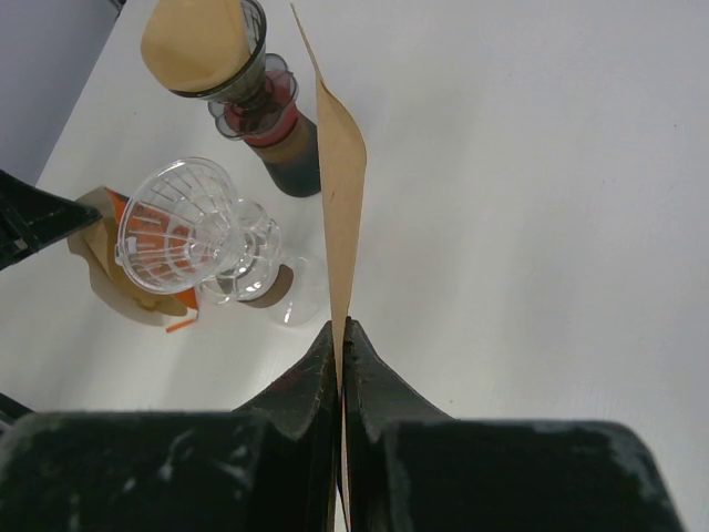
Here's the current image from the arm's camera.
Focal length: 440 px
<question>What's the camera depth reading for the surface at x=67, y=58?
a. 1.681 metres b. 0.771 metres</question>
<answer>b. 0.771 metres</answer>
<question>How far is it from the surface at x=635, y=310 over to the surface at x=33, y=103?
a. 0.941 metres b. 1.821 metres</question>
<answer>a. 0.941 metres</answer>
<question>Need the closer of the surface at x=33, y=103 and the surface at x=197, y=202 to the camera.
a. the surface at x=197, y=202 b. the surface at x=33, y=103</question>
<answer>a. the surface at x=197, y=202</answer>
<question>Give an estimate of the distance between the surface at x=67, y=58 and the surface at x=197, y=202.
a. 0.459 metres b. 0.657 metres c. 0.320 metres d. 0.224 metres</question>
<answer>b. 0.657 metres</answer>
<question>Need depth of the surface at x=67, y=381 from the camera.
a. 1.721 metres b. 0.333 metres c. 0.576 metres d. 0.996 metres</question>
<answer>c. 0.576 metres</answer>
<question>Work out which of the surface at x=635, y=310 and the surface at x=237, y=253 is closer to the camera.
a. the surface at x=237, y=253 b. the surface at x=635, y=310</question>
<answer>a. the surface at x=237, y=253</answer>
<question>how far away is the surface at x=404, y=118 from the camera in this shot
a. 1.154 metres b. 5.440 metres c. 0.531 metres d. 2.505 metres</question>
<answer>c. 0.531 metres</answer>
